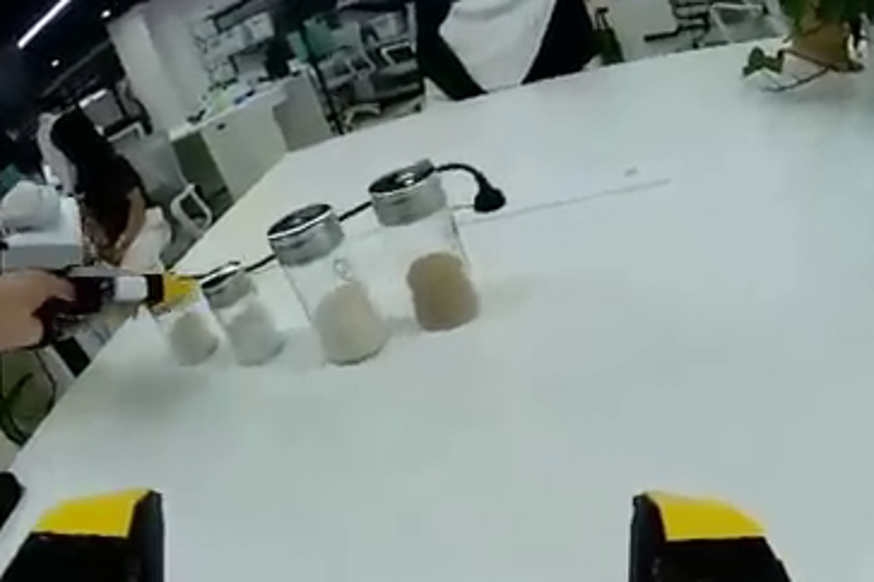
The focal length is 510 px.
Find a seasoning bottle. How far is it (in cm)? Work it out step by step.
Location: (309, 248)
Edge pixels: (302, 299), (356, 272)
Span in pixels = sqrt((356 - 302)^2 + (299 - 272)^2) = 60 px
Physical span ≈ 4.6 cm
Distance from the camera = focal length * physical span / span in pixels = 510 * 4.6 / 60 = 39.1 cm
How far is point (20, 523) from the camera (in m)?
0.351
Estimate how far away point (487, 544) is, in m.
0.232
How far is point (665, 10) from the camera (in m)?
3.335
